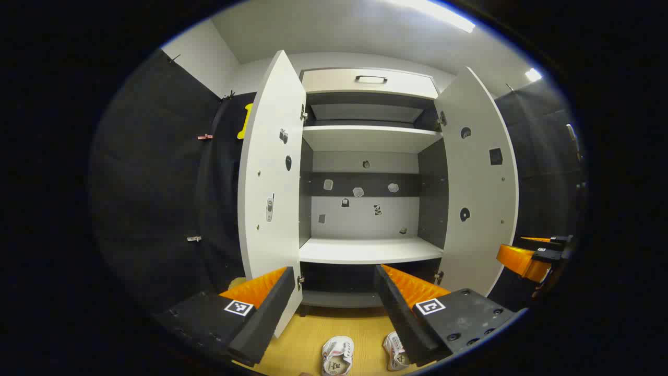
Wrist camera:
Estimate depth: the shoe cabinet near (368, 250).
0.517 m

Has the surface at (434, 278) got more than 0.8 m of space between it and the camera?
No

Need depth of the surface at (406, 74) from the camera.
0.445 m

